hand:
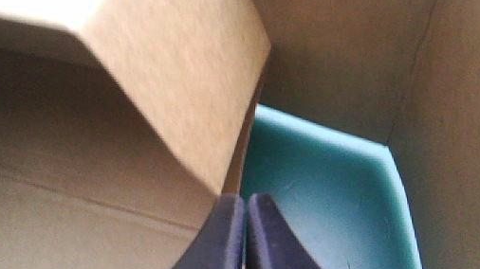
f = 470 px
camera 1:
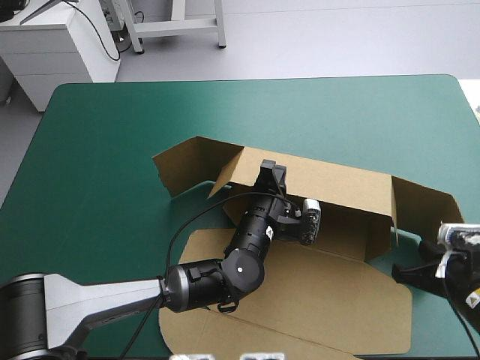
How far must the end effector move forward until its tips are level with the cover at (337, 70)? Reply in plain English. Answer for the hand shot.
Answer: 157 mm from the fingertips.
